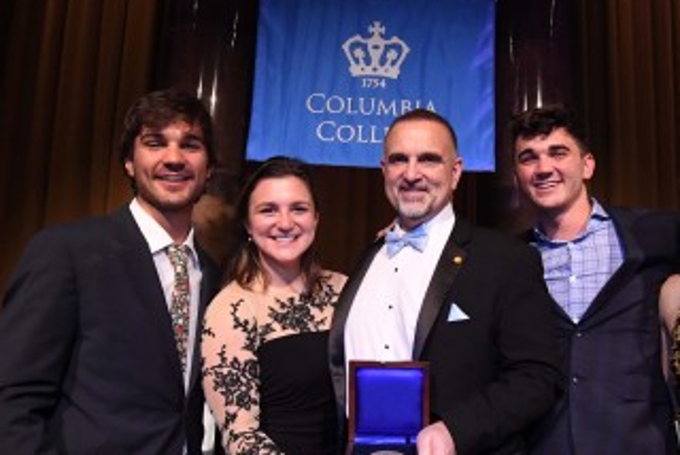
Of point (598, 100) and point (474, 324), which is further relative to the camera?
point (598, 100)

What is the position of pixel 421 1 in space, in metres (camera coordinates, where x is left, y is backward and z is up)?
(-0.62, -5.51, 1.68)

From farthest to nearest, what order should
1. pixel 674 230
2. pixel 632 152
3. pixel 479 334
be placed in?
pixel 632 152, pixel 674 230, pixel 479 334

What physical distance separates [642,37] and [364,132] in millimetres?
2800

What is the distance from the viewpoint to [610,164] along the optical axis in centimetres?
613

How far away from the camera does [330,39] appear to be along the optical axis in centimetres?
554

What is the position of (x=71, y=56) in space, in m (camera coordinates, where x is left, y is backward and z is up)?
(2.29, -6.61, 1.47)

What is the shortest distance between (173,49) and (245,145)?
2.99 ft

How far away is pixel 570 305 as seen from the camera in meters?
1.77

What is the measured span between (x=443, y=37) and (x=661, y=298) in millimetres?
4127

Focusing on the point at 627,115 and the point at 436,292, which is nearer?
the point at 436,292

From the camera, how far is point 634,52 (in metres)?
6.26

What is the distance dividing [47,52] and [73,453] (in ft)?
19.6

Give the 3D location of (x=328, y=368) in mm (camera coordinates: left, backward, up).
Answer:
(21, -1471, -284)

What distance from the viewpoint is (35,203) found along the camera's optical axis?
6.49 meters

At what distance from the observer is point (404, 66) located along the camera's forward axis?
17.9ft

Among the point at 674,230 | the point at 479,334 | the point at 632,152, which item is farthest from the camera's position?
the point at 632,152

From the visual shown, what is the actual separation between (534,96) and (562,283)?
12.3 feet

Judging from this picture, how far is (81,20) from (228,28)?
1.71 meters

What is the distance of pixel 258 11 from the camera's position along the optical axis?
579 cm

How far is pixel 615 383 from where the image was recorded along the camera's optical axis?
164 cm

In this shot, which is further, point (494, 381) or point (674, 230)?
point (674, 230)

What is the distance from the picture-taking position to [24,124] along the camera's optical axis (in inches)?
262
